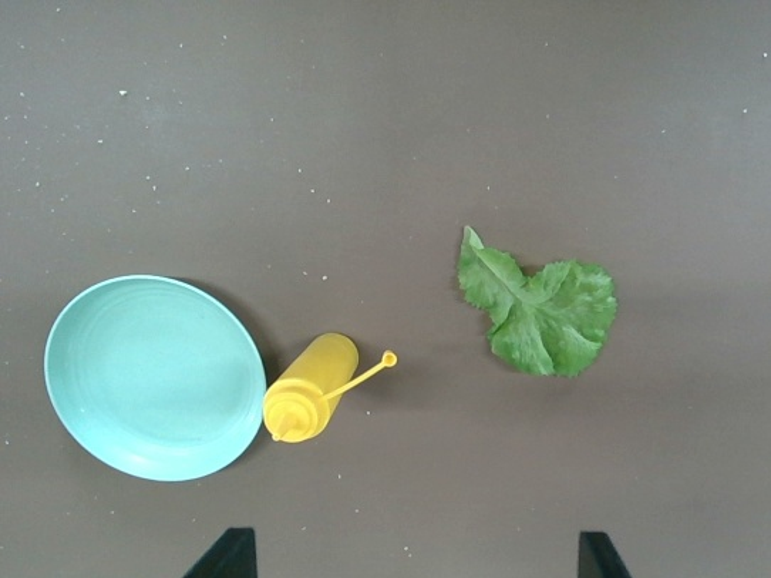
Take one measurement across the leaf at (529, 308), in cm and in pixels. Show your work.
Real span ~ 14.2 cm
Opposite edges: (463, 289), (606, 332)
Span in the image = sqrt((606 - 463)**2 + (332 - 289)**2) = 149 px
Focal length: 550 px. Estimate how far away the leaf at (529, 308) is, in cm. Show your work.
Depth = focal length * real span / span in the image = 550 * 14.2 / 149 = 52.4 cm
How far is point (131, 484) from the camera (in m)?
0.56
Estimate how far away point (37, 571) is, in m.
0.58
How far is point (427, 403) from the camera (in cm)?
54.0
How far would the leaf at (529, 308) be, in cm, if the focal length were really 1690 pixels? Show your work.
Depth = focal length * real span / span in the image = 1690 * 14.2 / 149 = 161.1 cm
